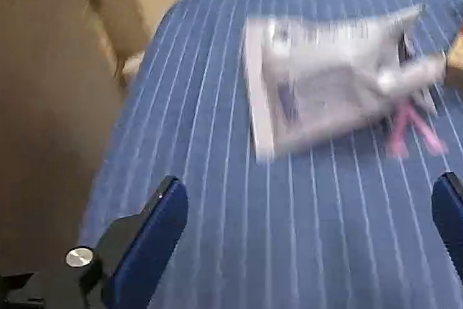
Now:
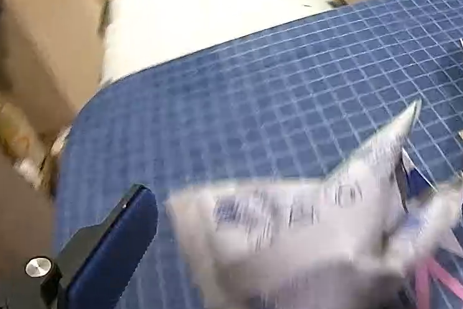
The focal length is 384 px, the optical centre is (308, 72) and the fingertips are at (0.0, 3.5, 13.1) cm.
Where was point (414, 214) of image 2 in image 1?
[404, 65]
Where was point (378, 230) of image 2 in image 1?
[375, 60]
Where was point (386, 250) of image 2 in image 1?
[378, 72]
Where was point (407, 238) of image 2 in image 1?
[395, 71]
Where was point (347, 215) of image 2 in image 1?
[356, 42]
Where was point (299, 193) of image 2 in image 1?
[330, 29]
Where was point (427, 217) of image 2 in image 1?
[412, 68]
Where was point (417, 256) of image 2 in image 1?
[400, 89]
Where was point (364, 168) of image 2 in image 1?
[375, 25]
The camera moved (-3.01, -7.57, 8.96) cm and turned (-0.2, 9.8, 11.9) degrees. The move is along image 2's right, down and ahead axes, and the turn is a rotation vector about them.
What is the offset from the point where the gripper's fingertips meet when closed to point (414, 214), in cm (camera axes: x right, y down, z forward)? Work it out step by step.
In image 1: (404, 65)
Lens distortion: too large to triangulate
Estimated depth: about 15.8 cm
Right of the camera: about 4.7 cm
Down from the camera: about 6.3 cm
From the fingertips = (right, down, depth) - fingertips = (4.7, 6.3, 15.8) - (0.0, 3.5, 13.1) = (4.7, 2.8, 2.7) cm
If I closed now, would that point be between the fingertips? no
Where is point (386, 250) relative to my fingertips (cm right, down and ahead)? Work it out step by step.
In image 1: (378, 72)
Lens distortion: too large to triangulate
Estimated depth: about 13.9 cm
Right of the camera: about 3.1 cm
Down from the camera: about 7.1 cm
From the fingertips = (right, down, depth) - fingertips = (3.1, 7.1, 13.9) - (0.0, 3.5, 13.1) = (3.1, 3.6, 0.8) cm
If I closed now, would that point be between the fingertips? no
